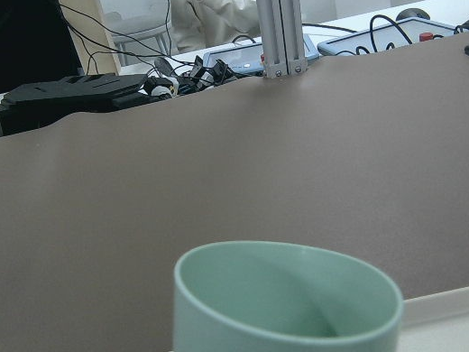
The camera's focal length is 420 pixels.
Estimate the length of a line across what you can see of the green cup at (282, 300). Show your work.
True span ≈ 7.5 cm
Edges: (174, 300), (402, 300)
Span in pixels = 402 − 174 = 228 px
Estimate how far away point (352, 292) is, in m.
0.157
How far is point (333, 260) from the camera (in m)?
0.162
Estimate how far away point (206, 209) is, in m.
0.400
